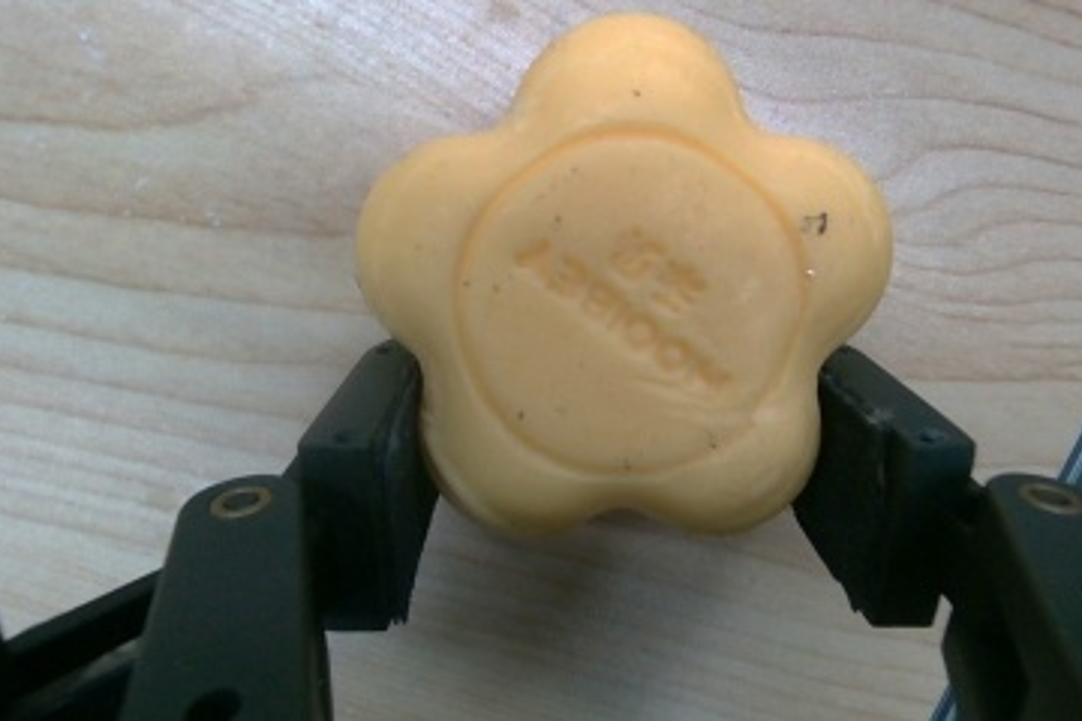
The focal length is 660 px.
Could you tell me whether the flower-shaped soap would fit into a gap 6 in wide? Answer: yep
